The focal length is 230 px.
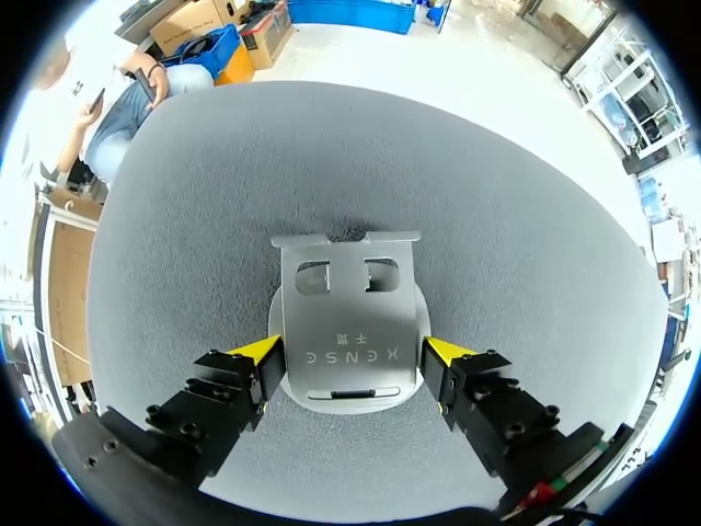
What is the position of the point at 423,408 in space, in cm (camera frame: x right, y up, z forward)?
(4.0, -8.6, 10.7)

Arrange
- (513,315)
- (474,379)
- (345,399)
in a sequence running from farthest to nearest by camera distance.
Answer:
1. (513,315)
2. (345,399)
3. (474,379)

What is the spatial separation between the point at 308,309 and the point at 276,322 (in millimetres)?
27

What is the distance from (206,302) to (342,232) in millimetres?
88

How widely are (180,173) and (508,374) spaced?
0.212 metres

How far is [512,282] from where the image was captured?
0.116 m

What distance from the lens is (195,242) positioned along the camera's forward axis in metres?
0.116

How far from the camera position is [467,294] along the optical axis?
11.5 centimetres

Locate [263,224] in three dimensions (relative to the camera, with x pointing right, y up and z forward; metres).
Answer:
(-0.048, 0.018, 0.118)

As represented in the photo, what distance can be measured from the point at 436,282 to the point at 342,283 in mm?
52

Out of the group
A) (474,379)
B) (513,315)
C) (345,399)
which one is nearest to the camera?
(474,379)

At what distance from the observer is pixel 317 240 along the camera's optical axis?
0.100 metres

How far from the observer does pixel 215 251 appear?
0.116m

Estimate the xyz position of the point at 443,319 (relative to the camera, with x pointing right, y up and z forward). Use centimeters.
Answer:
(4.8, -3.3, 11.4)

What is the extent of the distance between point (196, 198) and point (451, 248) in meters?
0.156

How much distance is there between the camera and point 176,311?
111 millimetres

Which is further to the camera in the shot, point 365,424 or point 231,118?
point 231,118

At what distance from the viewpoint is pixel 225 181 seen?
0.121 m

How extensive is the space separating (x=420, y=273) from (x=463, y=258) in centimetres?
2.8

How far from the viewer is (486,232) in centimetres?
12.0

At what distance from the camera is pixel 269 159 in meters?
0.122

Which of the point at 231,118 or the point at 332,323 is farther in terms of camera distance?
the point at 231,118
